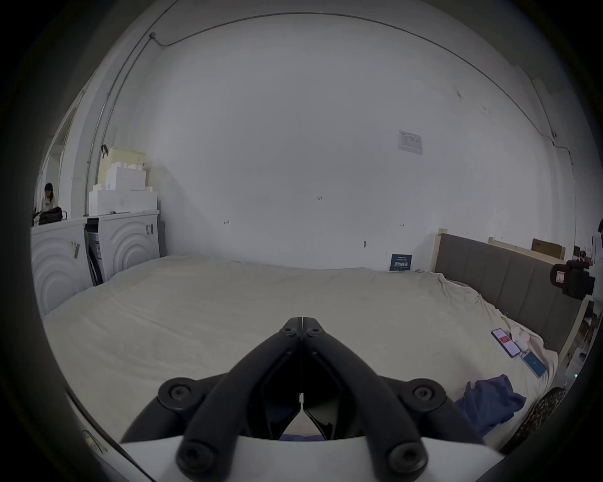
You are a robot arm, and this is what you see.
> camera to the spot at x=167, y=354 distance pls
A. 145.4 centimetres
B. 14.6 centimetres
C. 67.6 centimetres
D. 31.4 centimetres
D.
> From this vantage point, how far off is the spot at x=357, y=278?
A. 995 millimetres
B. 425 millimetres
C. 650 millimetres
A.
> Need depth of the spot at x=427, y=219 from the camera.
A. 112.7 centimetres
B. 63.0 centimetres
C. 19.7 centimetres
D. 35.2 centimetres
A.
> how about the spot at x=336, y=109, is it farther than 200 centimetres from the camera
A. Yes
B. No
B.
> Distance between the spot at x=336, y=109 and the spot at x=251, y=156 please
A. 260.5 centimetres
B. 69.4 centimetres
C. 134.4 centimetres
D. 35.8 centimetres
B.
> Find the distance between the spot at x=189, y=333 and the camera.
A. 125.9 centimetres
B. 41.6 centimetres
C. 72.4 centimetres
B.
